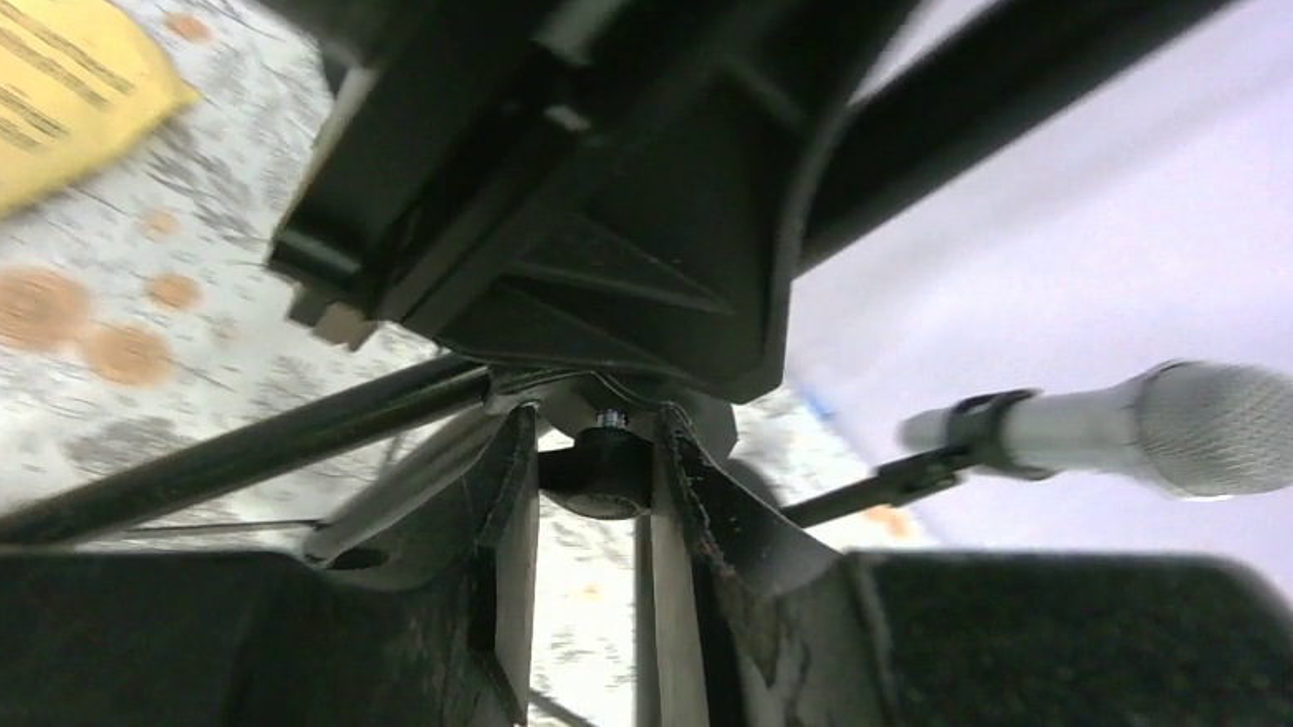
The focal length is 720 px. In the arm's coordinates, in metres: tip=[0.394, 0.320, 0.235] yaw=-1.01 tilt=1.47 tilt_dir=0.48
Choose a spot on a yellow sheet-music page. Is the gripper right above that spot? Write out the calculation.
Yellow sheet-music page: pixel (32, 80)
Going straight down, the gripper lands at: (593, 425)
Error right in the image ≈ -0.165 m
Error up in the image ≈ 0.223 m
Image right, in the arm's axes = (cos(yaw), sin(yaw)) = (cos(-1.01), sin(-1.01)) = (0.532, -0.847)
Image up, in the arm's axes = (-sin(yaw), cos(yaw)) = (0.847, 0.532)
Move = error right · image right + error up · image up = -0.165 · (0.532, -0.847) + 0.223 · (0.847, 0.532) = (0.101, 0.258) m
New position = tip + move = (0.394, 0.320) + (0.101, 0.258) = (0.495, 0.578) m
Distance to move = √(0.101² + 0.258²) = 0.277 m
Lined up (within 0.02 m)? 0.277 ≥ 0.02, so no
